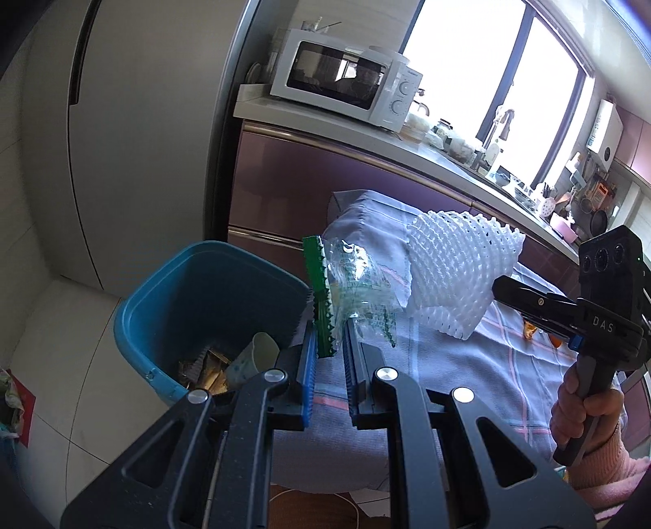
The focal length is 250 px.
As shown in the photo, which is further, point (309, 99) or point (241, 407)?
point (309, 99)

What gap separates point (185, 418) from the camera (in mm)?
55

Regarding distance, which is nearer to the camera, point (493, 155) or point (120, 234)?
point (120, 234)

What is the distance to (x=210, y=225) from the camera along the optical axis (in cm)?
65.7

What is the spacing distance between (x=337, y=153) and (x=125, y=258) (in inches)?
29.94

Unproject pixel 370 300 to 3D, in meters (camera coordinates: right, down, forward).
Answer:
(0.023, 0.019, 0.130)

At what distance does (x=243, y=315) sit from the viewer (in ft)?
1.154

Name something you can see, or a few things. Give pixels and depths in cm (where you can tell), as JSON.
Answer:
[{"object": "blue trash bin", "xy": [171, 285], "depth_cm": 26.9}, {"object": "paper cup", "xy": [254, 360], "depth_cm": 31.8}, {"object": "net", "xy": [455, 272]}, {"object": "white microwave", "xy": [346, 77], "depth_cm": 61.6}, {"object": "tall grey fridge", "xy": [135, 135], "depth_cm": 40.8}, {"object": "green strip", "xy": [319, 288], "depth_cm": 11.8}]

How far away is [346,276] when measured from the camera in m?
0.129

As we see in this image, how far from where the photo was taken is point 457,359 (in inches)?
8.58

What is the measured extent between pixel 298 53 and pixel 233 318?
0.750 m

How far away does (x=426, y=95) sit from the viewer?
101.4cm

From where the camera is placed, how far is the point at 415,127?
0.820 meters

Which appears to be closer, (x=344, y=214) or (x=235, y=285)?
(x=235, y=285)

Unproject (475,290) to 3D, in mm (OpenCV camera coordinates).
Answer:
(110, 21, 164)

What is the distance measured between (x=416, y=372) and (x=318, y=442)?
0.106 meters

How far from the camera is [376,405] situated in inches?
2.71

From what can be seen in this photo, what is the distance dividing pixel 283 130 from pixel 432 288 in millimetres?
537
